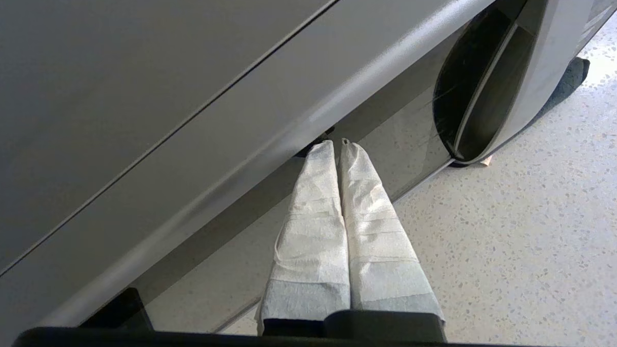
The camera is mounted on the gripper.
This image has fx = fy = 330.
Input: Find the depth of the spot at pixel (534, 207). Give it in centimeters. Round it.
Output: 34 cm.
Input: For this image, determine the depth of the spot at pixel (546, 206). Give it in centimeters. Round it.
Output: 34 cm.
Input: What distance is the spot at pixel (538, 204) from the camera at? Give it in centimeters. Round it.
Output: 34 cm.
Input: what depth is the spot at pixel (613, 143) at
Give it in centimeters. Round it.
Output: 33 cm.
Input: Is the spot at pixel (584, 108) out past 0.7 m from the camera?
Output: No.
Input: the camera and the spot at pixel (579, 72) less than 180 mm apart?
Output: No.
